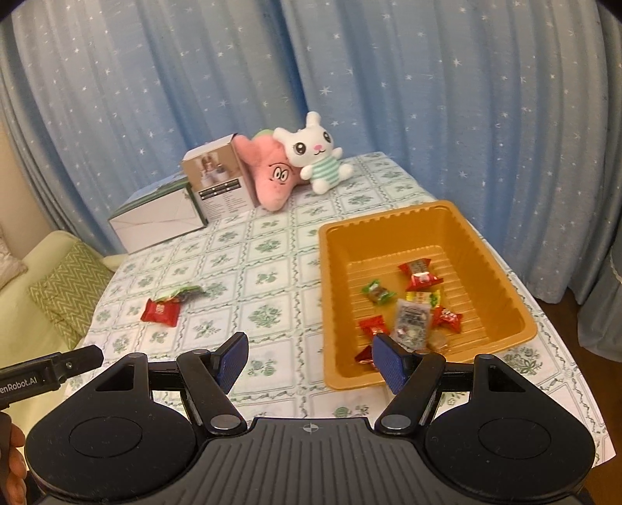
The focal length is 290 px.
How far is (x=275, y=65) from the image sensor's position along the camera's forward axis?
64.3 cm

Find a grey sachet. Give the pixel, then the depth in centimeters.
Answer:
(412, 321), 31.2 centimeters

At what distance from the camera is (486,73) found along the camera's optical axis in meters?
0.584

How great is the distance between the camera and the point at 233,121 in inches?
33.17

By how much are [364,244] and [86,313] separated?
1.252m

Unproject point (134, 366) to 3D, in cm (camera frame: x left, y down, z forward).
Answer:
(5.5, 3.1, 7.6)

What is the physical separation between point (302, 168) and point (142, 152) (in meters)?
0.696

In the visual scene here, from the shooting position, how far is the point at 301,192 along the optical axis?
0.703 m

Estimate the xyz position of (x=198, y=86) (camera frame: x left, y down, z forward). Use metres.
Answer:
(0.356, -0.583, 0.748)

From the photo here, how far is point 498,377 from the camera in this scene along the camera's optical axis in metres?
0.072

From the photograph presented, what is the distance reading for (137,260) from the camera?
67.6cm

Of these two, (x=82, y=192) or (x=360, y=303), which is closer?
(x=360, y=303)

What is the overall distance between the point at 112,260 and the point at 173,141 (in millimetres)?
712

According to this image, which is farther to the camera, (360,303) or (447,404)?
(360,303)

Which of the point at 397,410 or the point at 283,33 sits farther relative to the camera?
the point at 283,33

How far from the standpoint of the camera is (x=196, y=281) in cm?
53.0

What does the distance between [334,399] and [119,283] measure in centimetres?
60.3

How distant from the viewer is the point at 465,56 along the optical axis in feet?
1.853
